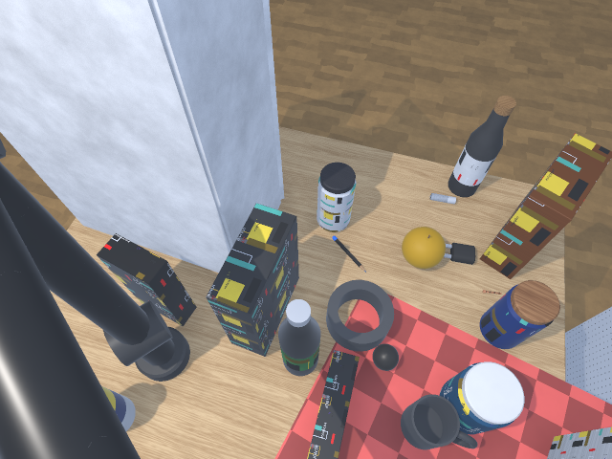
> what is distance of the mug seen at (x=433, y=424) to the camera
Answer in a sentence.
I'd say 650 millimeters.
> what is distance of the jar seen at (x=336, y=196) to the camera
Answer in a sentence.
I'd say 722 millimeters.
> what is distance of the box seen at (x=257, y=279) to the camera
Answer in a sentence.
I'd say 544 millimeters.
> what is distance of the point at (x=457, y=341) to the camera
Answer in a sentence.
I'd say 719 millimeters.
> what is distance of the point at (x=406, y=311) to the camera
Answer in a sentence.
I'd say 747 millimeters.
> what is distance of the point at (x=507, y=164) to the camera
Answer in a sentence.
I'd say 1852 millimeters.
